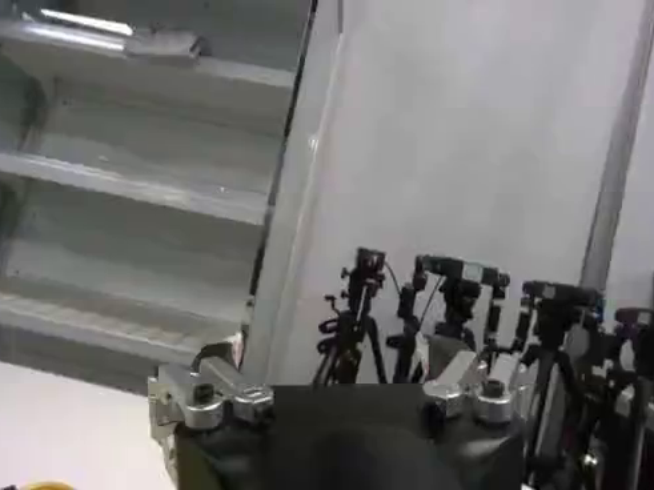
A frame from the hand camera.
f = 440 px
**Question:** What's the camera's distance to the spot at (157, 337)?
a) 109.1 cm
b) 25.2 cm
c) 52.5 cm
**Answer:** a)

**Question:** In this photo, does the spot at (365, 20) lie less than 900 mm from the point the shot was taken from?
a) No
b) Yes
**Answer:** a)

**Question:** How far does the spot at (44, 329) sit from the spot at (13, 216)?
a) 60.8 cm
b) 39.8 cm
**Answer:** a)

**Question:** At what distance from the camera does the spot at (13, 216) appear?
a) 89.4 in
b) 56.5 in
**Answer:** b)

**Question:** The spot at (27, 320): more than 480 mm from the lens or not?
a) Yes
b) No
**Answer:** a)

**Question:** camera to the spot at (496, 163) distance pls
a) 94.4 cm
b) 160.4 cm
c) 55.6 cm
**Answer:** b)

